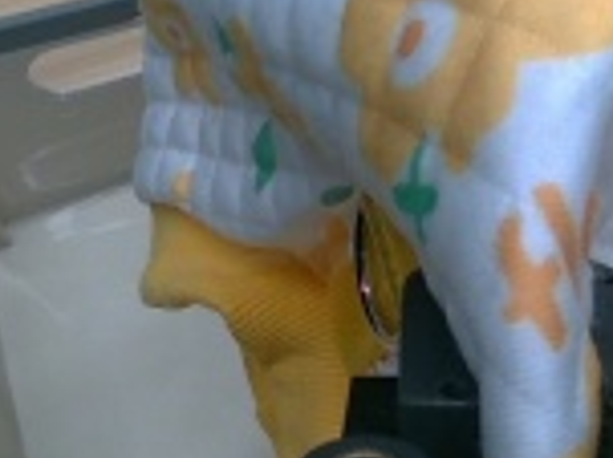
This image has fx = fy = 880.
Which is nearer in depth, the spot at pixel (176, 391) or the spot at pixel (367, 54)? the spot at pixel (367, 54)
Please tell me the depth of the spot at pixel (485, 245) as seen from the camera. ~7.8 centimetres
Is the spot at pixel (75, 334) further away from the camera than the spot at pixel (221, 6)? yes
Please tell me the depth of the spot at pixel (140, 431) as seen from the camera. ~30.7 centimetres
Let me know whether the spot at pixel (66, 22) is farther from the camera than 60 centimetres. no
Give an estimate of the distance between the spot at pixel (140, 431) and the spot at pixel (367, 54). ~24.0 centimetres
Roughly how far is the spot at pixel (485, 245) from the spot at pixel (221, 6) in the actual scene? ~5.7 centimetres
